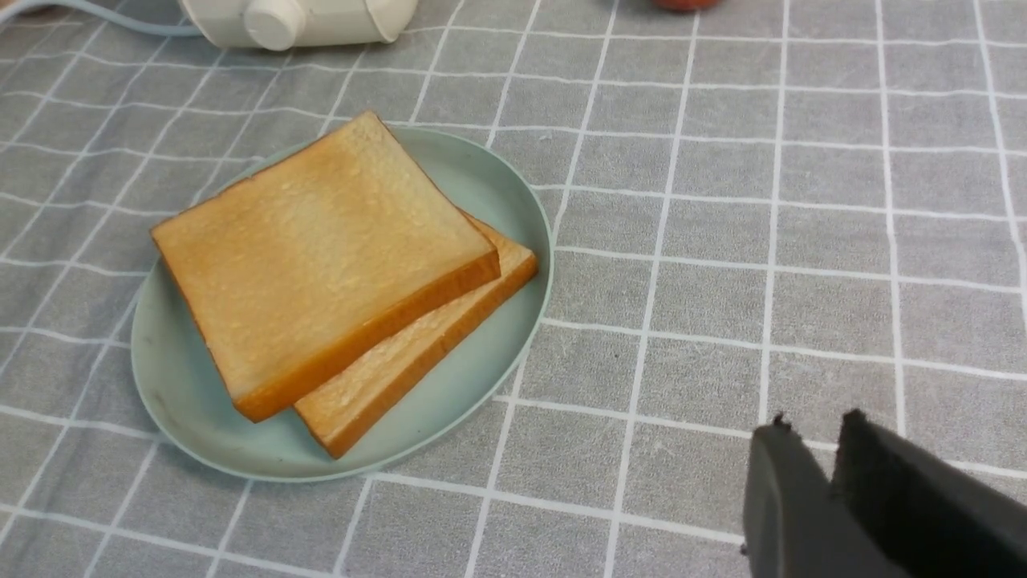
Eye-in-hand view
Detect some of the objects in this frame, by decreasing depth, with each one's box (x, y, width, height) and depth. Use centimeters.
1. light green plate: [131, 128, 422, 354], 31.7 cm
2. toasted bread slice: [152, 112, 349, 310], 29.1 cm
3. toasted bread slice: [294, 221, 244, 237], 27.4 cm

